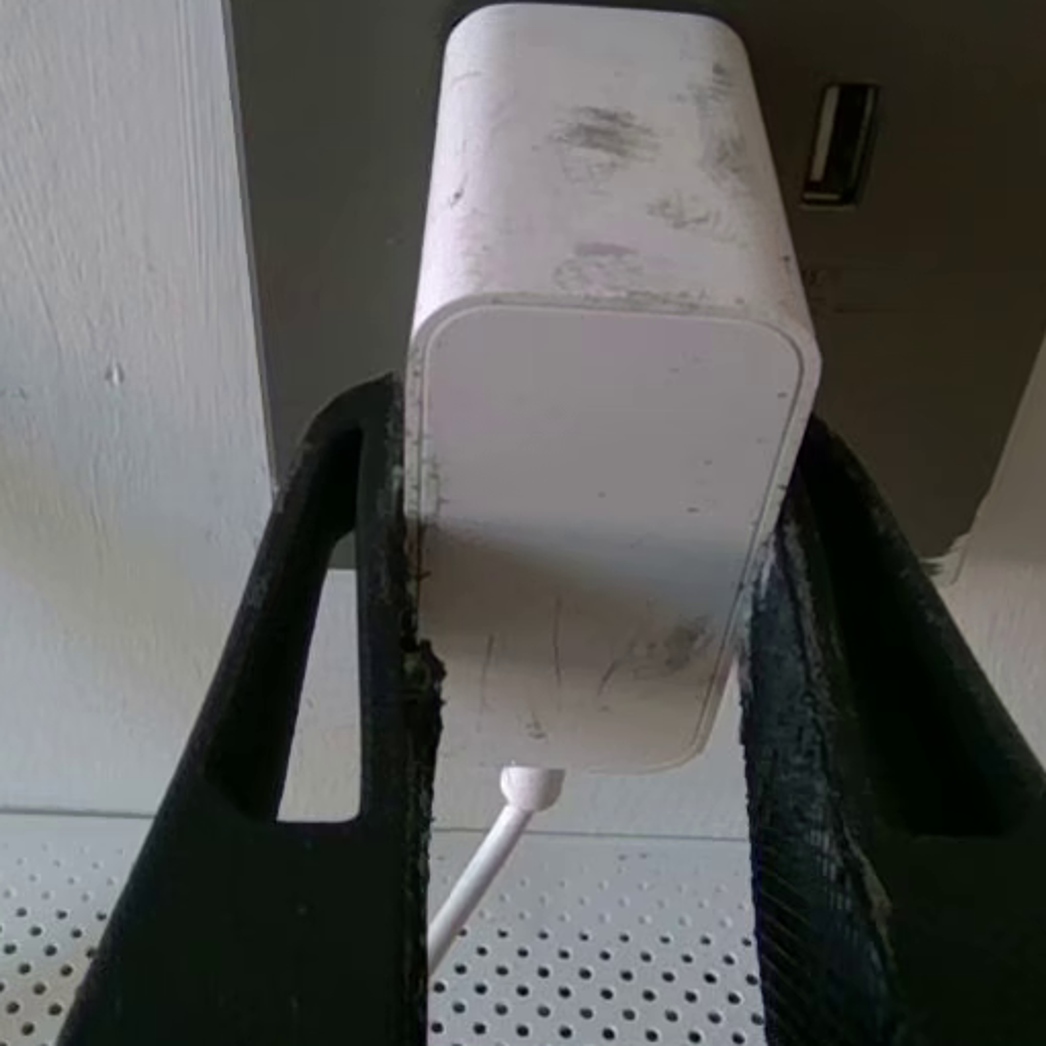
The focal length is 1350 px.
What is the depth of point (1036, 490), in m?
0.161
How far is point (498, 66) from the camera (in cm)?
11.5
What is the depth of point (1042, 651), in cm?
17.6
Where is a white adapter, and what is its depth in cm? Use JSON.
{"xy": [608, 361], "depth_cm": 9.7}
